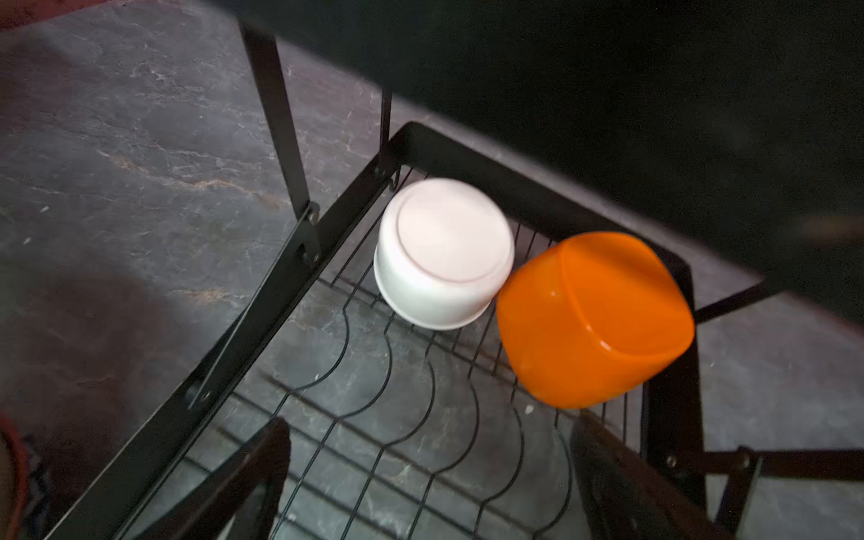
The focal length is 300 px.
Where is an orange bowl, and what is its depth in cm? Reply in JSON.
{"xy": [595, 317], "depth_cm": 17.8}
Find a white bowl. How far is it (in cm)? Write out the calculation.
Pixel: (445, 235)
Edge pixels: (396, 313), (482, 193)
Span in the image = √((482 − 396)² + (313 − 193)²) = 148 px
True span ≈ 11.0 cm
Depth = focal length × true span / span in the image = 300 × 11.0 / 148 = 22.3 cm
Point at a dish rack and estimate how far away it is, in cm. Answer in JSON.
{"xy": [427, 452], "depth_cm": 20.4}
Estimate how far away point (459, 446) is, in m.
0.21
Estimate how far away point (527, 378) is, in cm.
21.9
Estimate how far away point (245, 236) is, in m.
0.27
